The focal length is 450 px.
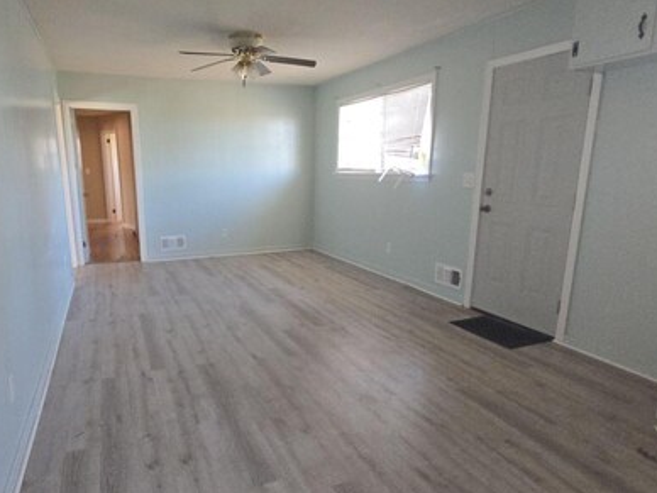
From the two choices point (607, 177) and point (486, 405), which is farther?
point (607, 177)

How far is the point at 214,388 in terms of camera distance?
2601 millimetres

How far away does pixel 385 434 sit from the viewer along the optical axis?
2257mm

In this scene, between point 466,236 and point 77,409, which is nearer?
point 77,409

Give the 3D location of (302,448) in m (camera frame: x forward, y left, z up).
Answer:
(2.10, 0.14, -0.97)

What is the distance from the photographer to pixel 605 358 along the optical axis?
3.23 metres

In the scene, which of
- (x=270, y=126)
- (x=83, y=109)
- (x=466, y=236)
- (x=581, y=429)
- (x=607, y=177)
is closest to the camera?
(x=581, y=429)

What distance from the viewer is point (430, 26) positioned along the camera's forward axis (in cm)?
412

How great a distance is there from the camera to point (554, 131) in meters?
3.54

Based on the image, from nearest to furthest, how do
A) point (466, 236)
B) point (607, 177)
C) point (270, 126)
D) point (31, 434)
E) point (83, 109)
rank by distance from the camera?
point (31, 434) < point (607, 177) < point (466, 236) < point (83, 109) < point (270, 126)

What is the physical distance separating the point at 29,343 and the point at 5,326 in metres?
0.52

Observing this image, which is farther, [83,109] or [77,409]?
[83,109]

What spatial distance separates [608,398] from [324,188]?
4.60 m

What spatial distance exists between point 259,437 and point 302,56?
13.5 ft

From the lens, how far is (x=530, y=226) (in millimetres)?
3736

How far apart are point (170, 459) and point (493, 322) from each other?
2.90 m

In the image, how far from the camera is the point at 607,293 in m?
3.23

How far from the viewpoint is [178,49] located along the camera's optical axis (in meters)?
4.40

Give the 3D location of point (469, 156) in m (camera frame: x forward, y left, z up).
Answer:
(4.25, -1.23, 0.79)

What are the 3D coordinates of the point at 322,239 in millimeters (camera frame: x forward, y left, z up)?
(6810, 133, 84)

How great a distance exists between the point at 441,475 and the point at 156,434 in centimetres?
136

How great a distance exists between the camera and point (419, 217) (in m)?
4.90

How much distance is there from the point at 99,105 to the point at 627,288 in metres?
5.71
